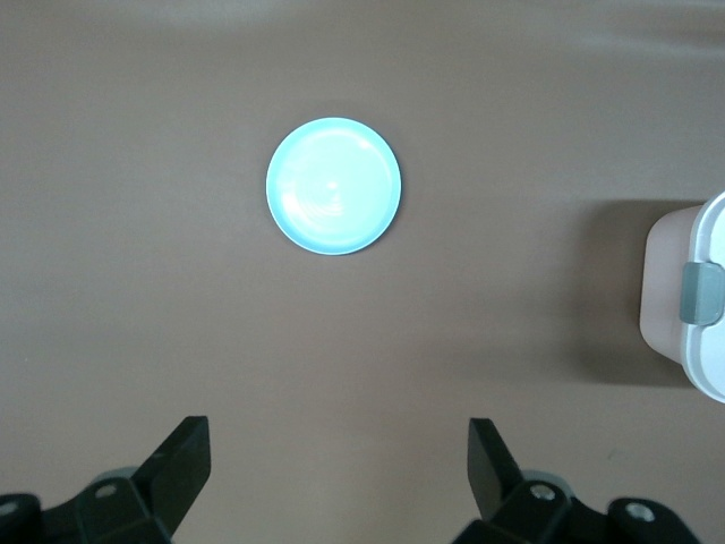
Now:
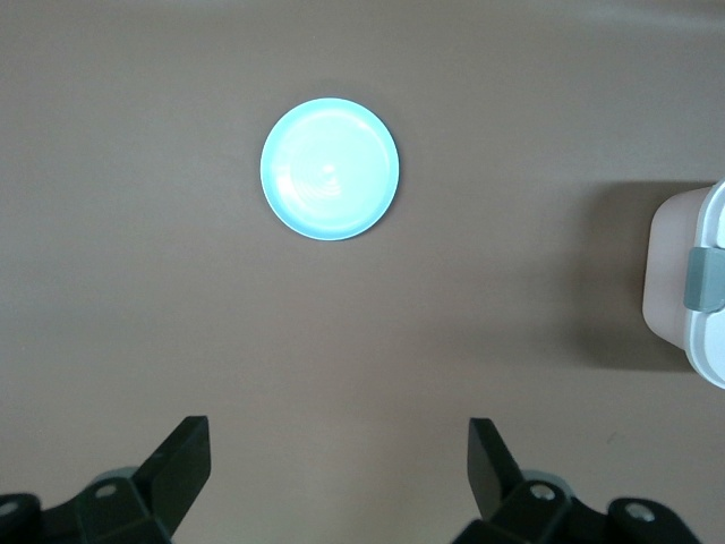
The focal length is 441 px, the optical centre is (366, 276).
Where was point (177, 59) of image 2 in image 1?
[187, 80]
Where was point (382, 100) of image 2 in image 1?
[384, 120]
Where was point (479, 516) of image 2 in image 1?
on the gripper
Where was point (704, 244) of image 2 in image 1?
[697, 259]
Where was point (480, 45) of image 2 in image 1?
[479, 69]
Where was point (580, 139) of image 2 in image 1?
[576, 159]
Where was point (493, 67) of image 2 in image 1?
[491, 90]
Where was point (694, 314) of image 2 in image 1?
[690, 328]
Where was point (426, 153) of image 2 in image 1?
[427, 171]
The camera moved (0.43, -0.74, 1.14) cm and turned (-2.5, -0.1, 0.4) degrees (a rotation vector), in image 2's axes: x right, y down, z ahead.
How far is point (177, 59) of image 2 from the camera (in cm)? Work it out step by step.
Same point in image 1: (187, 80)
Lens distortion: small
With the camera's turn undone = (187, 80) rotated by (2.5, 0.1, -0.4) degrees = (183, 58)
Shift in x = 183 - 177 = 6 px, too small to triangulate
Estimated depth ≈ 59.3 cm
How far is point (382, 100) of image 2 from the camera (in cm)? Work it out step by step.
Same point in image 1: (384, 120)
Lens distortion: small
With the camera's turn undone = (384, 120) rotated by (2.5, 0.1, -0.4) degrees = (384, 98)
Shift in x = 384 - 382 = 2 px, too small to triangulate
Estimated depth ≈ 58.4 cm
